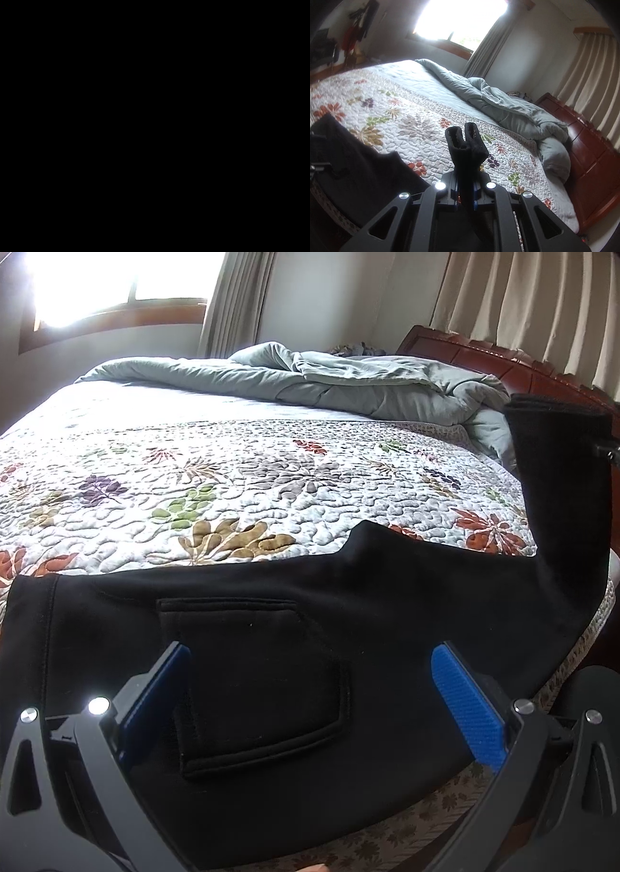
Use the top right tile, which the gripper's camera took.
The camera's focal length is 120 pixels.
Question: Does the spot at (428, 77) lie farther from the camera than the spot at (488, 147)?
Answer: yes

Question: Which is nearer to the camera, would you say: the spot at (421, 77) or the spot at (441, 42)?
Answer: the spot at (421, 77)

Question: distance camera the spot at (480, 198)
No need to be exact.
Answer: 7 centimetres

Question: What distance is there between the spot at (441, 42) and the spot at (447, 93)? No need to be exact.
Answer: 150 centimetres

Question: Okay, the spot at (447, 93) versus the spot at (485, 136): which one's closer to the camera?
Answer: the spot at (485, 136)

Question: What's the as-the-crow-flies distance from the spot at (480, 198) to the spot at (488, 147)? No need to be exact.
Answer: 53 centimetres

